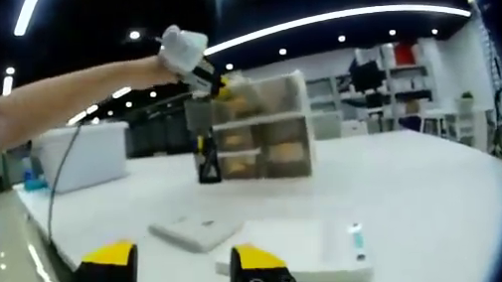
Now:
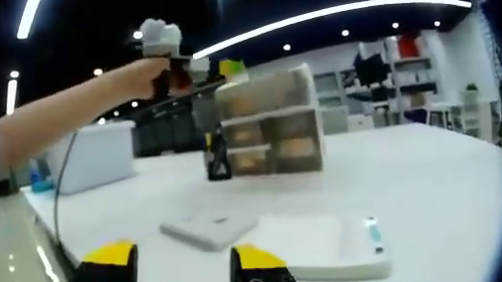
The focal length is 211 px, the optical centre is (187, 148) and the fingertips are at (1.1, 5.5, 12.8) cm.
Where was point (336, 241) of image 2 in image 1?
[321, 247]
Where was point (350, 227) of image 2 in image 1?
[335, 233]
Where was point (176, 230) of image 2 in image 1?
[165, 232]
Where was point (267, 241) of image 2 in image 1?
[263, 243]
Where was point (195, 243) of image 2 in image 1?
[183, 245]
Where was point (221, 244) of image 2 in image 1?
[207, 246]
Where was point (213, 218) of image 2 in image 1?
[201, 221]
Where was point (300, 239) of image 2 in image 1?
[285, 244]
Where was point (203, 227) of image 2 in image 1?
[191, 229]
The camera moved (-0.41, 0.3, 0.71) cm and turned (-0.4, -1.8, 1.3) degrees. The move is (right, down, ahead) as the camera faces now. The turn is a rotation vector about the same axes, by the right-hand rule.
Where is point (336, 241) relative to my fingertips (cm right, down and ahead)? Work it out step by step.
Match in image 1: (321, 247)
Lens distortion: too large to triangulate
Estimated depth ≈ 13.8 cm
Right of the camera ≈ 13.1 cm
Down from the camera ≈ 8.2 cm
Offset = (right, down, depth) - fingertips = (13.1, 8.2, 13.8) - (1.1, 5.5, 12.8) = (12.0, 2.7, 1.0) cm
Between the fingers? no
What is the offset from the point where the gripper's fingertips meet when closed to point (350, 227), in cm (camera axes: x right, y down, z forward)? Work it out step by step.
Match in image 1: (335, 233)
Lens distortion: too large to triangulate
Estimated depth ≈ 14.7 cm
Right of the camera ≈ 15.6 cm
Down from the camera ≈ 7.6 cm
Offset = (right, down, depth) - fingertips = (15.6, 7.6, 14.7) - (1.1, 5.5, 12.8) = (14.5, 2.1, 1.9) cm
Between the fingers? no
